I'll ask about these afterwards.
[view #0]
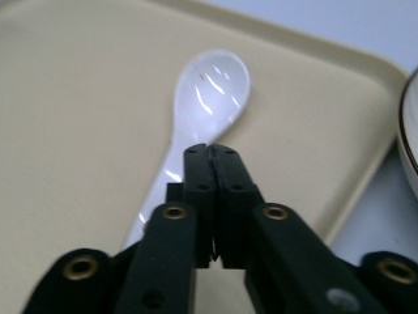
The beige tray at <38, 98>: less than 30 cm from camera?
Yep
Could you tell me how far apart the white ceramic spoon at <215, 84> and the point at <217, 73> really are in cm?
The distance is about 0.8 cm.
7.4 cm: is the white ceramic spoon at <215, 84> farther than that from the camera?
Yep
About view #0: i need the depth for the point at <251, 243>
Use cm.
I'd estimate 7.6 cm.
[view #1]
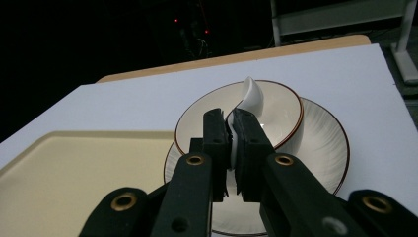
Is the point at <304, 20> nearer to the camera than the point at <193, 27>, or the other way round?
The point at <304, 20>, I think.
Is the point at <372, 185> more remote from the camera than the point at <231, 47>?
Nope
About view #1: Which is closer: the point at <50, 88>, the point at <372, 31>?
Going with the point at <50, 88>.
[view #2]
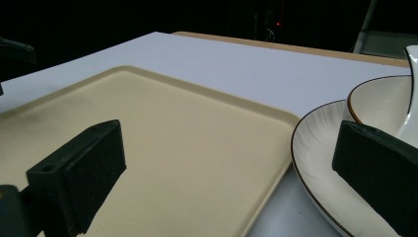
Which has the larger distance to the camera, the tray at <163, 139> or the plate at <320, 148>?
the tray
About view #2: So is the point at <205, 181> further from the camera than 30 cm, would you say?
Nope
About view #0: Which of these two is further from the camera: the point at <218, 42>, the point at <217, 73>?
The point at <218, 42> is the more distant one.
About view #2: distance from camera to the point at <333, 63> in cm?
Approximately 37.4 cm.
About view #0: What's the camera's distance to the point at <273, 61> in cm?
21.0 cm or so.
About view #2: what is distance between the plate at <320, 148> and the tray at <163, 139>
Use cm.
I'd say 16.7 cm.
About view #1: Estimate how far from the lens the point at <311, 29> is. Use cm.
It's about 148.7 cm away.
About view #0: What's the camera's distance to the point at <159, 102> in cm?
About 19.0 cm.
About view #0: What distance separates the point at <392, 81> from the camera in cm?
Somewhere near 18.5 cm.
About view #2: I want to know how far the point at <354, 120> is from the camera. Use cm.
13.4 cm.
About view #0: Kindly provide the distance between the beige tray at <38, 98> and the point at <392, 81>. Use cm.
My estimate is 23.9 cm.
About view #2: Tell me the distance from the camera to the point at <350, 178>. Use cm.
8.5 cm from the camera.
